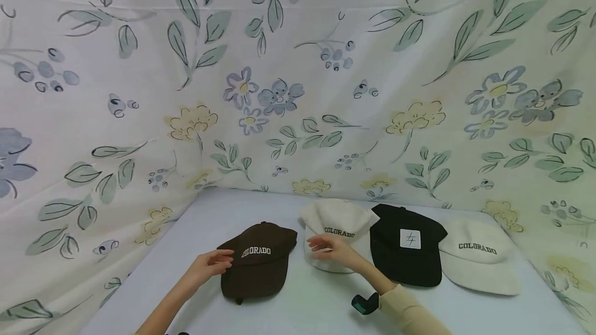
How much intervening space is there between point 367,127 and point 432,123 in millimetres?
159

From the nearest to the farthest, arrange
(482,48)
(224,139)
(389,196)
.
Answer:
(482,48) < (224,139) < (389,196)

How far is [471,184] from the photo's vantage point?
0.656 meters

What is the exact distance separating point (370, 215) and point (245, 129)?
42.7 cm

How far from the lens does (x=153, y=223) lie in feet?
1.958

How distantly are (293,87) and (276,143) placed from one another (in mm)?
196

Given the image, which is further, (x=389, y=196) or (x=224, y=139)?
(x=389, y=196)

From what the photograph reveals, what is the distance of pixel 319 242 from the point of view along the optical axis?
52.0 centimetres

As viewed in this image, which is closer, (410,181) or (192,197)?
(410,181)

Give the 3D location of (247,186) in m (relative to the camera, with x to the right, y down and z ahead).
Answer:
(-0.189, 0.079, 0.812)

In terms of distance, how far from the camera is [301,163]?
68.2 centimetres

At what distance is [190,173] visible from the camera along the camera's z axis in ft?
2.220

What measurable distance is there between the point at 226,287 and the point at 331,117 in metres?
0.526

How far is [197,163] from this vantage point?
26.03 inches

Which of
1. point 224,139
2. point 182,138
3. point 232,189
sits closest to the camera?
point 182,138

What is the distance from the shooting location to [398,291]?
40.0 cm

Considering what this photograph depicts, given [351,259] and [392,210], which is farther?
[392,210]

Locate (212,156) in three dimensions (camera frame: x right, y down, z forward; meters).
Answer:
(-0.272, -0.040, 0.688)

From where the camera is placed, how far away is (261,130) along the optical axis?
0.611 metres

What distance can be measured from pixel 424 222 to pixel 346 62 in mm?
492

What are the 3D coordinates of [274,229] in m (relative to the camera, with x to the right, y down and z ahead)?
(-0.068, 0.196, 0.618)

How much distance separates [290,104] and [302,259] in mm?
450

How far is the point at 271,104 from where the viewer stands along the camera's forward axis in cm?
55.5
